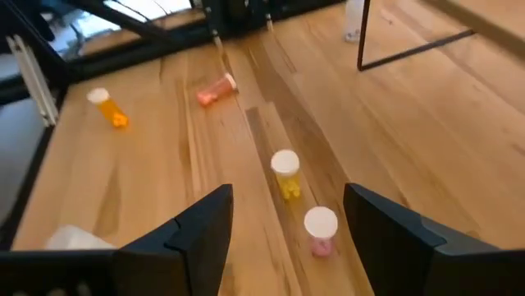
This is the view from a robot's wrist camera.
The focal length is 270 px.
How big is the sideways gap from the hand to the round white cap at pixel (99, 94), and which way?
25.2 centimeters to the left

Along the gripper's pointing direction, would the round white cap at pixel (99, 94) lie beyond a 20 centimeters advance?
yep

